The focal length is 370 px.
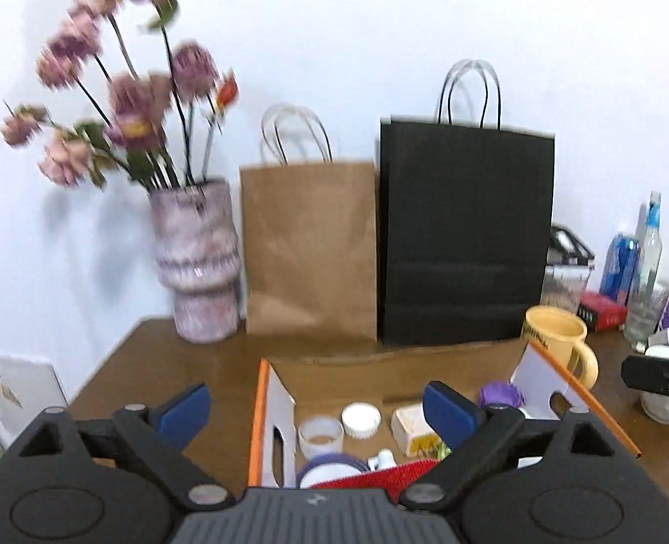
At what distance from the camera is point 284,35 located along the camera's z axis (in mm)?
491

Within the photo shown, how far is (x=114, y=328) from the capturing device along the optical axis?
2.183ft

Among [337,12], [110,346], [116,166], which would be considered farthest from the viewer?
[110,346]

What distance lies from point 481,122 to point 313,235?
331 millimetres

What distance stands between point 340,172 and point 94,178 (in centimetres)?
34.3

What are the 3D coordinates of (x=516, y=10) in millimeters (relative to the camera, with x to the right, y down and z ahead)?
(315, -452, 462)

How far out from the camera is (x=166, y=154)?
1.441ft

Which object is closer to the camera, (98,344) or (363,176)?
(363,176)

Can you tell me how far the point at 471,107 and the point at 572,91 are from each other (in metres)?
0.22

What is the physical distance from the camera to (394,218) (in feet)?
1.60

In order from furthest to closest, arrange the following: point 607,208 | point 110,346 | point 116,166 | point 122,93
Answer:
point 110,346
point 607,208
point 116,166
point 122,93

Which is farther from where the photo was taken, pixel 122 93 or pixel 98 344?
pixel 98 344

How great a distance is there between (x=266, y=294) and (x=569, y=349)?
44.9 centimetres

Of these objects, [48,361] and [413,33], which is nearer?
[413,33]

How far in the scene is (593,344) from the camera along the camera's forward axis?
51.5 centimetres

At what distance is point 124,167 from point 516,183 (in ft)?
1.77

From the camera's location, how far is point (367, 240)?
53.2 centimetres

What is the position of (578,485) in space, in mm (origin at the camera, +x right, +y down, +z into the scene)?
(48, 40, 51)

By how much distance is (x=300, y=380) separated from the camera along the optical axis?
1.293 feet

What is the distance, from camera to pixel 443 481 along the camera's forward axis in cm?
6.2

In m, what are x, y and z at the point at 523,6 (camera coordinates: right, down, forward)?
(0.331, -0.464, 0.457)

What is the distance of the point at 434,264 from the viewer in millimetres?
506

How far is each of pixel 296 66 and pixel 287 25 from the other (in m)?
0.07
